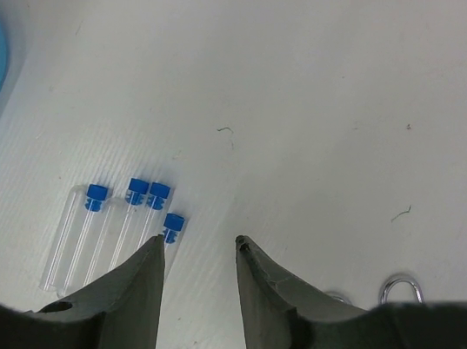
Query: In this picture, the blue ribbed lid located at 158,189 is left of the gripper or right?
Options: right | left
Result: left
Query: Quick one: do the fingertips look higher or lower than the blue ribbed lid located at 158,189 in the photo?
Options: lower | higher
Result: lower
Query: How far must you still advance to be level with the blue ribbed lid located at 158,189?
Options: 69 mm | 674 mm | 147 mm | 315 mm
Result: 69 mm
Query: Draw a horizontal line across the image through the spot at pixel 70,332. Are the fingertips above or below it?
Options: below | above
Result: above
